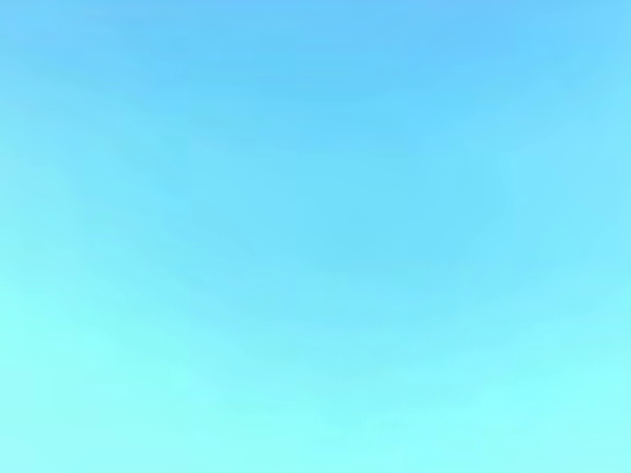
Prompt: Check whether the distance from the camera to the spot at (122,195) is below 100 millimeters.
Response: no

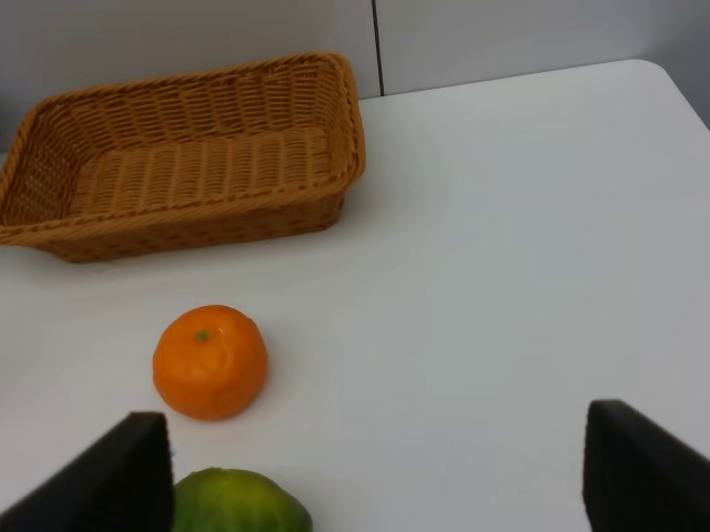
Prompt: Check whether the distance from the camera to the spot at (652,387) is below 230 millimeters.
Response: no

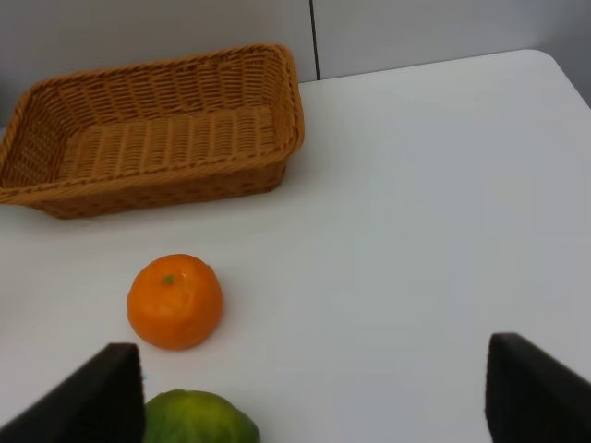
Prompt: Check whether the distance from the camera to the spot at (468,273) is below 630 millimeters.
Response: yes

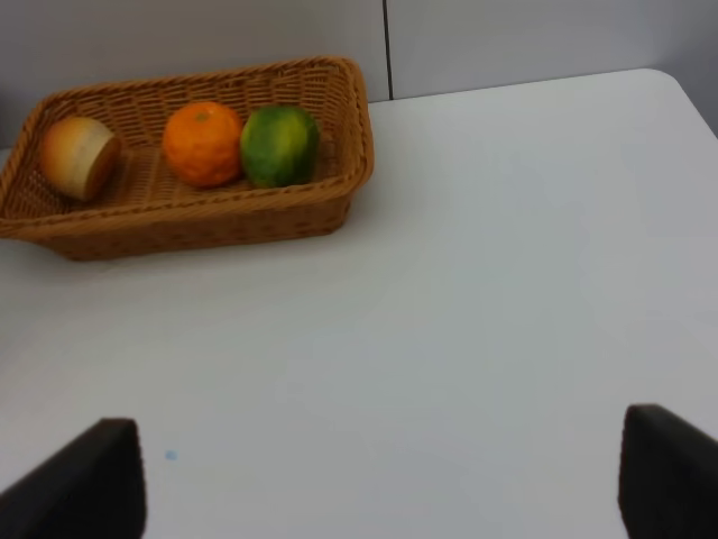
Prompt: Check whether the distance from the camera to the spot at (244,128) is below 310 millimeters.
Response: no

